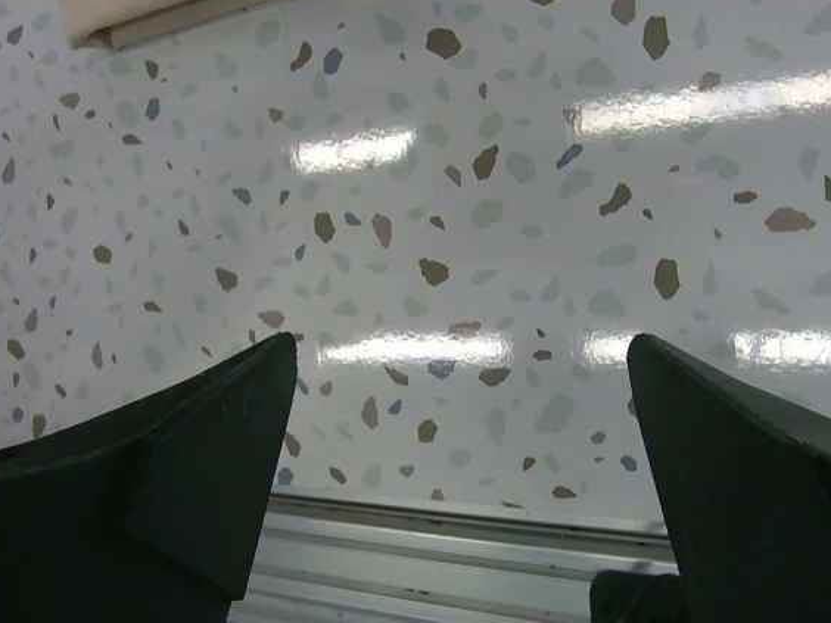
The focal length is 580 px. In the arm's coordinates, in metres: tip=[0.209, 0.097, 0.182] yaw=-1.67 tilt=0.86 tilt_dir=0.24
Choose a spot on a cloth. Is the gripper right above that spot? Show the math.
Cloth: pixel (112, 11)
Going straight down, the gripper lands at: (580, 288)
Gap right in the image ≈ -0.281 m
Gap up in the image ≈ 0.165 m
Image right, in the arm's axes = (cos(yaw), sin(yaw)) = (cos(-1.67), sin(-1.67)) = (-0.099, -0.995)
Image up, in the arm's axes = (-sin(yaw), cos(yaw)) = (0.995, -0.099)
Move = gap right · image right + gap up · image up = -0.281 · (-0.099, -0.995) + 0.165 · (0.995, -0.099) = (0.192, 0.263) m
Target = tip + move = (0.209, 0.097) + (0.192, 0.263) = (0.401, 0.360) m
Length of the move = √(0.192² + 0.263²) = 0.326 m
Lined up (within 0.02 m)? 0.326 ≥ 0.02, so no
